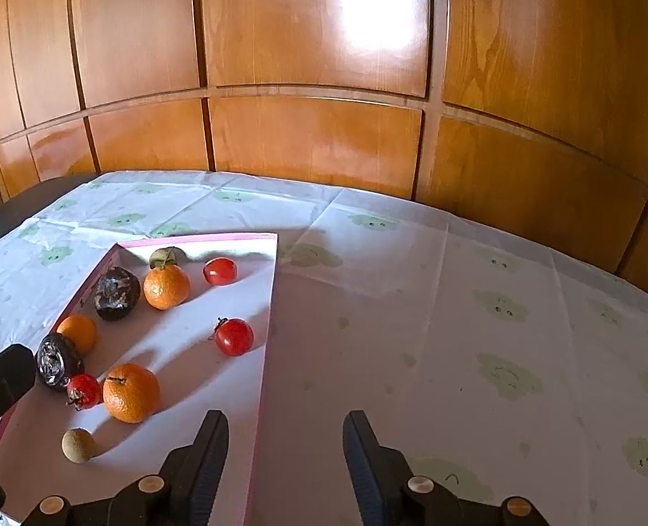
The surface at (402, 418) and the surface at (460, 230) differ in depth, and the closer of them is the surface at (402, 418).
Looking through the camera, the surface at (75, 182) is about 0.667 m away.
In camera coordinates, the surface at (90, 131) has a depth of 0.679 m.
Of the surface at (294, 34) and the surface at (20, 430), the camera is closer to the surface at (20, 430).
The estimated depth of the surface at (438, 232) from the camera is 0.448 m.
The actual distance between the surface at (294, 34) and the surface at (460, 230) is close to 0.386 m.
